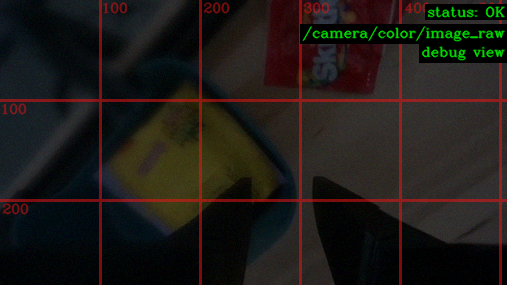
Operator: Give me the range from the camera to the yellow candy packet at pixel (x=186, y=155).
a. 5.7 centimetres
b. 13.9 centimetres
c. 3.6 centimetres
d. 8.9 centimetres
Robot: b
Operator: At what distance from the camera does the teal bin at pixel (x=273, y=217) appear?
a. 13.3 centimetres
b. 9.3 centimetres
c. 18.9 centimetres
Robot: a
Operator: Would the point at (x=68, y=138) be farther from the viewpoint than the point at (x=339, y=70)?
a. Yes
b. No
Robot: a
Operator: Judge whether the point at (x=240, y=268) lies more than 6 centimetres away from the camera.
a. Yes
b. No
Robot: a
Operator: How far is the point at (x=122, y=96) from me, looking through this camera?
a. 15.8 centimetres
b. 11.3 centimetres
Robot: a
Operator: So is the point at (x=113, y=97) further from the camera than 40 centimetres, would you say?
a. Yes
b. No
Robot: b
